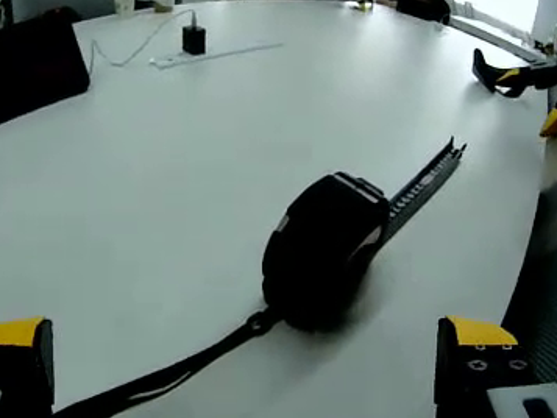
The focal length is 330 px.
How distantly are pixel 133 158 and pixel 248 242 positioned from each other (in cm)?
15.7

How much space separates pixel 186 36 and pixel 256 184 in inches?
15.73

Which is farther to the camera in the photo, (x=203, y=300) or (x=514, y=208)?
(x=514, y=208)

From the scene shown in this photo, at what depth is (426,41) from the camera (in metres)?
0.998

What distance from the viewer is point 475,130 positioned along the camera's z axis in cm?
46.9

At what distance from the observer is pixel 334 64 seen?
599 mm

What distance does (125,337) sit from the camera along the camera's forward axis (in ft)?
0.591

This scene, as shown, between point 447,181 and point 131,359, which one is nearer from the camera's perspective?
point 131,359

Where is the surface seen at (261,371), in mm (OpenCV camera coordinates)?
(-9, 98, 180)

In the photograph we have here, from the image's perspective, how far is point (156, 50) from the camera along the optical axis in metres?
0.567

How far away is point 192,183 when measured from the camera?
0.294 m

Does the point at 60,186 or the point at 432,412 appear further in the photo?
the point at 60,186

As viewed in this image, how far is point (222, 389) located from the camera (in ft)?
0.554

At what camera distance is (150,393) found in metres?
0.157

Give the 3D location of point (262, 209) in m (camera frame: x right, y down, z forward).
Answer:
(-0.013, 0.001, 0.282)

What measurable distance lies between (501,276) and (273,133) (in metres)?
0.290

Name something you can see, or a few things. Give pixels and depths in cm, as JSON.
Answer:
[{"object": "table", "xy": [301, 64], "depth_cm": 57.4}, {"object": "case", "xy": [325, 250], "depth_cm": 16.4}]

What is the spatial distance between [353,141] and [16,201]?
374 mm
